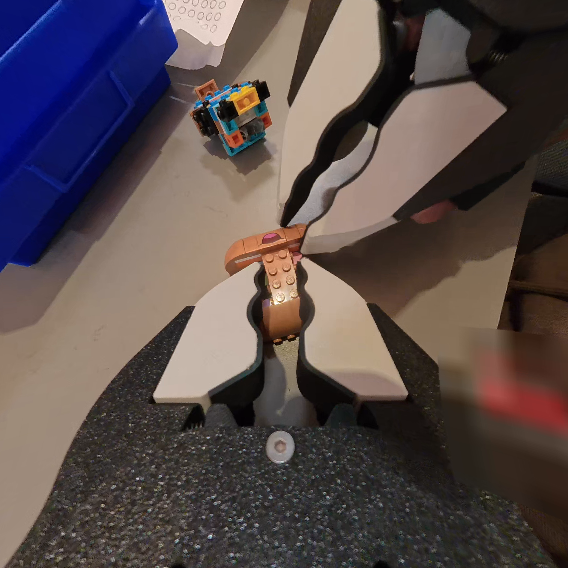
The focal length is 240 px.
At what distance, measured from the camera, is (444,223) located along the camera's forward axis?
0.155 m

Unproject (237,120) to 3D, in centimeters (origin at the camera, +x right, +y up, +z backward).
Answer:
(-3.0, 10.6, -15.5)

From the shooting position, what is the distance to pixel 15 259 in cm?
15.7

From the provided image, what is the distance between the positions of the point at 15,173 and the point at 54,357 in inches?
4.25

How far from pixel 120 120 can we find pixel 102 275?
0.107 m

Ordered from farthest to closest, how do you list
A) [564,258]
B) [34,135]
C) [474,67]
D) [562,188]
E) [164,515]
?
[562,188]
[564,258]
[34,135]
[474,67]
[164,515]

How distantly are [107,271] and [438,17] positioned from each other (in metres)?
0.207

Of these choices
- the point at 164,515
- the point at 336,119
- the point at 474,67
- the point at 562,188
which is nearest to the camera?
the point at 164,515

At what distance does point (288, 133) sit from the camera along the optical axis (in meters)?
0.111

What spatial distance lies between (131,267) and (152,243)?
0.021 meters

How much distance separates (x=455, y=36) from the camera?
0.249 ft

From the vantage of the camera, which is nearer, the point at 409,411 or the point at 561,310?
the point at 409,411

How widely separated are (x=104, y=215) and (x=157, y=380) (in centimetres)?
16.6

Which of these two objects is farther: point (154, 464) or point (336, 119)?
point (336, 119)

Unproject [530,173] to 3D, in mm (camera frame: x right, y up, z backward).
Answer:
(162, 72, -158)

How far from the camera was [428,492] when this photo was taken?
0.044 metres

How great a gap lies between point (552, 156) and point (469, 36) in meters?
0.258

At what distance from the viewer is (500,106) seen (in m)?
0.067

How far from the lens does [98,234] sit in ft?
0.569

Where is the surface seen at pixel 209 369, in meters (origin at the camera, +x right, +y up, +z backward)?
(-0.021, -0.025, -0.070)

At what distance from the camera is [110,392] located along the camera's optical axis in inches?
2.53

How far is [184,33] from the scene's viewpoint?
173 millimetres

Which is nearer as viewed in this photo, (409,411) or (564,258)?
(409,411)
